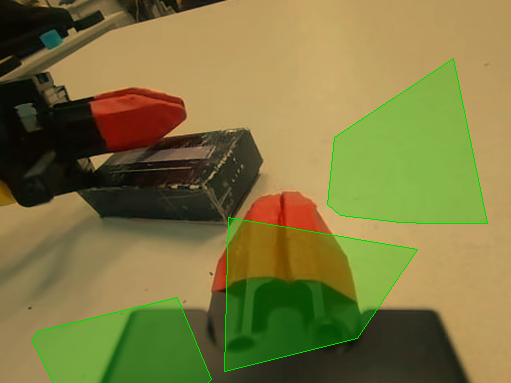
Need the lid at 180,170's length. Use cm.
close to 11.8cm

